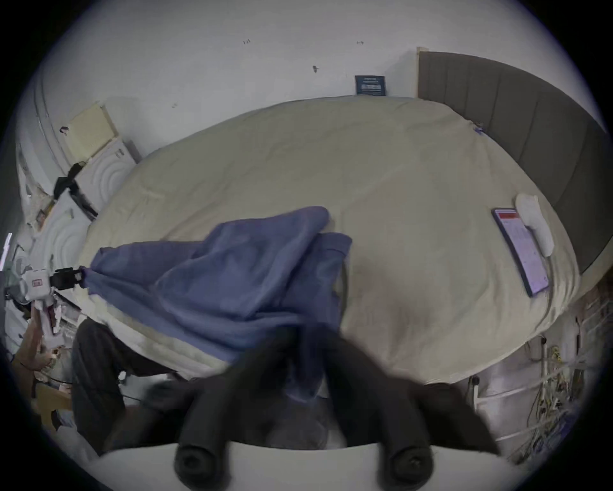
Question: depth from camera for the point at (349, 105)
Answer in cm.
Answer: 57.7 cm.

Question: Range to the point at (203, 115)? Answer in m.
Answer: 0.887 m.

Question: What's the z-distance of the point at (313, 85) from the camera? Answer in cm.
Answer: 77.5 cm.

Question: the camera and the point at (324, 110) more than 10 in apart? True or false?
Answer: True.

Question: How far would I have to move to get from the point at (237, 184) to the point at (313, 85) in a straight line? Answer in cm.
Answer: 93.3 cm.

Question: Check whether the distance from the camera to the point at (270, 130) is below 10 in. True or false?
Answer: False.

